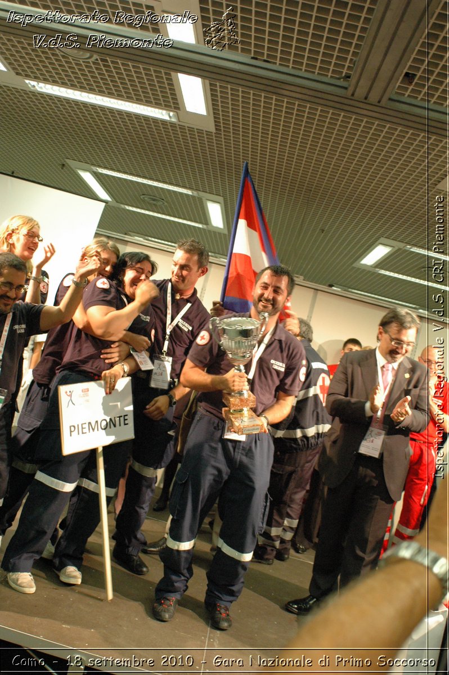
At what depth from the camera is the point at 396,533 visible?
11.9 ft

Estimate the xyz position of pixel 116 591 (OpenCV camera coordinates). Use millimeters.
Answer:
(-558, 1315, 2461)

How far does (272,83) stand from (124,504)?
9.33 ft

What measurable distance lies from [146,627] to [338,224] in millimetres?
4192

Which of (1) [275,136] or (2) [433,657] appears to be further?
(1) [275,136]

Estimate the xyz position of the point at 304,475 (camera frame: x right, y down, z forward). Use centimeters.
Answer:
(67, 115, 397)

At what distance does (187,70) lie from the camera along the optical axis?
10.4 feet

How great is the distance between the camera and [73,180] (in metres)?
5.55

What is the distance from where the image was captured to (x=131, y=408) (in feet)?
8.61

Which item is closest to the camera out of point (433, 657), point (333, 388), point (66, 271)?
point (433, 657)

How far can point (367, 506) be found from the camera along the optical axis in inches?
104

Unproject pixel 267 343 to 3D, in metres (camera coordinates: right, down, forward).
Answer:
(0.24, 0.04, 2.60)

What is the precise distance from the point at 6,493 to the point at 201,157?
3.36 metres

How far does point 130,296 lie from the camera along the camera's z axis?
2.83 metres

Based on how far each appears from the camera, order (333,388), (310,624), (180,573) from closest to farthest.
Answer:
(310,624) < (180,573) < (333,388)

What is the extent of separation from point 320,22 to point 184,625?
3.16m

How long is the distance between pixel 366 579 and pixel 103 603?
2.23 metres

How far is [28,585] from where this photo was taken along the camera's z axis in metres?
2.21

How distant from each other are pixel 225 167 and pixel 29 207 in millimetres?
1993

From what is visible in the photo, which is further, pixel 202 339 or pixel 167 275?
pixel 167 275

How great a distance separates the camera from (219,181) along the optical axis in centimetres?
491

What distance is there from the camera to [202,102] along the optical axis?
3611 mm
